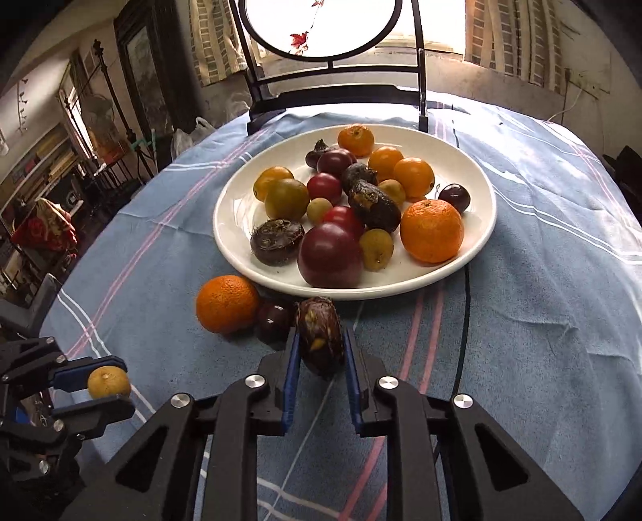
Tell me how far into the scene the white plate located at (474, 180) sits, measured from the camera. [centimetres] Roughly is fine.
About 19 cm.
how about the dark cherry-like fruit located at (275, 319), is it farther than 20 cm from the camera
No.
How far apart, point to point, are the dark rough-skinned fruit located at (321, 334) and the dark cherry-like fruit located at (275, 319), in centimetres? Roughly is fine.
About 4 cm.
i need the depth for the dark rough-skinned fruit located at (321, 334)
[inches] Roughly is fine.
About 4 in.
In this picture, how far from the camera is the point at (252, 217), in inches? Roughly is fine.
About 9 in.
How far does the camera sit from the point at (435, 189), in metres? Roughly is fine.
About 0.22 m.
